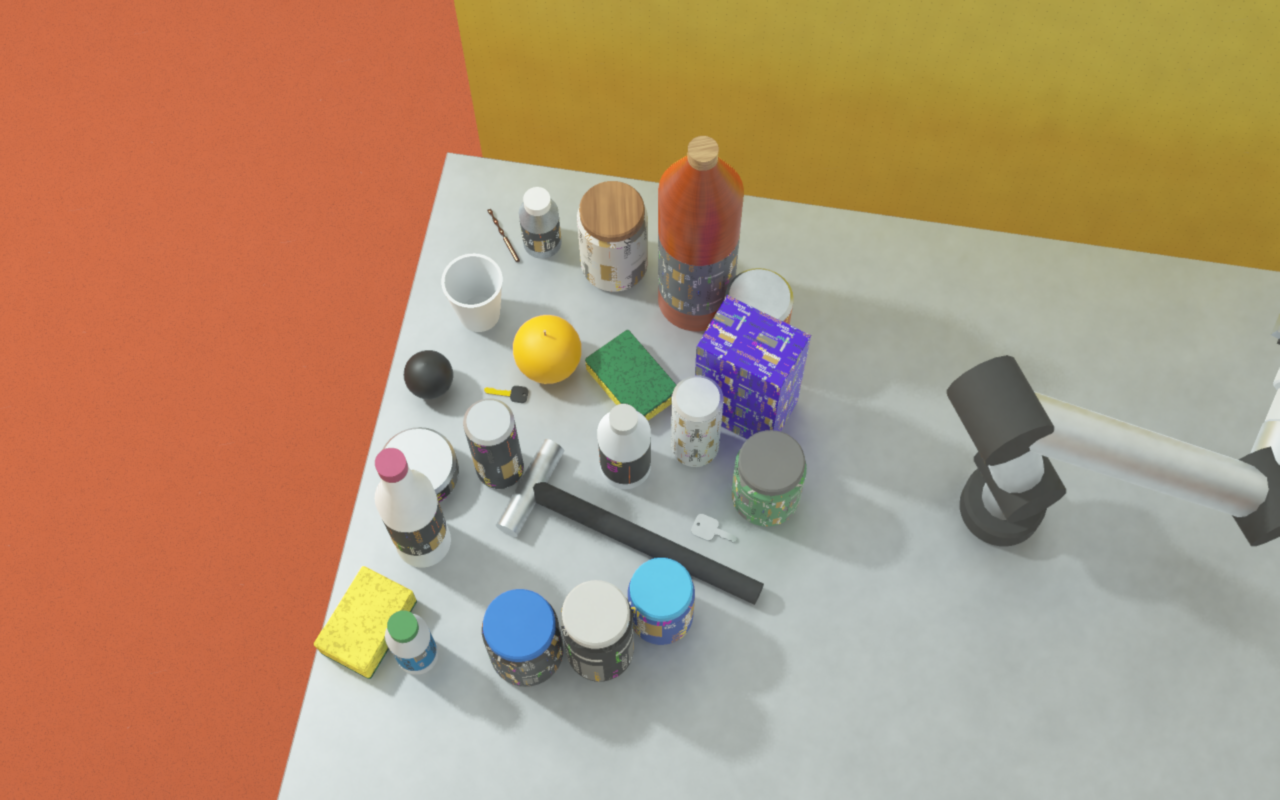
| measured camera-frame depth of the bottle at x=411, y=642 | 1.55m |
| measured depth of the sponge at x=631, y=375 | 1.74m |
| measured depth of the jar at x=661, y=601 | 1.56m |
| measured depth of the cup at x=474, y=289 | 1.80m |
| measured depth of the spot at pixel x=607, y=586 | 1.52m |
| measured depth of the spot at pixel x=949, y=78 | 1.83m |
